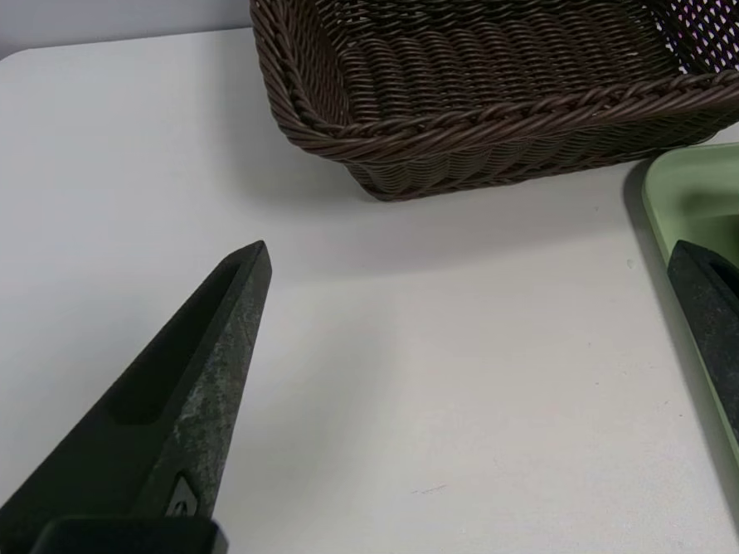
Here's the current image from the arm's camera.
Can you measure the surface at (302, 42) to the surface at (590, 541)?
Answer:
About 11.5 in
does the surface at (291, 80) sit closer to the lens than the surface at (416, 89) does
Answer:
Yes
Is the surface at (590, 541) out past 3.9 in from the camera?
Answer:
Yes
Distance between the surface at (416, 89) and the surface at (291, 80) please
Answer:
About 5.1 in
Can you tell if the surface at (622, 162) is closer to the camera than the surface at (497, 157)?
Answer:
No
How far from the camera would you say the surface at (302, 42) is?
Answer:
About 11.4 in
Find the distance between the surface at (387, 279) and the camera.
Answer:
About 12.2 in
